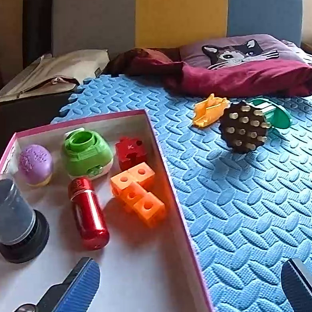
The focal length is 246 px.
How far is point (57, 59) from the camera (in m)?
0.666
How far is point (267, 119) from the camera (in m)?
0.328
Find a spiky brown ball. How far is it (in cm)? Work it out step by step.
Pixel: (243, 126)
Edges: (229, 106), (257, 148)
Size in the image = √((257 - 229)² + (148 - 106)²) = 50 px
Actual size ≈ 6.2 cm
Distance = focal length × actual size / size in the image = 246 × 6.2 / 50 = 30.5 cm
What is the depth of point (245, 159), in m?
0.293
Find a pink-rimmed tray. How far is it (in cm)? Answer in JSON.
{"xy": [138, 290], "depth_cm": 17.1}
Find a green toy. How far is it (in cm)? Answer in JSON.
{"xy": [86, 155], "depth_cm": 22.4}
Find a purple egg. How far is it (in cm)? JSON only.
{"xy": [35, 160], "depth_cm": 22.5}
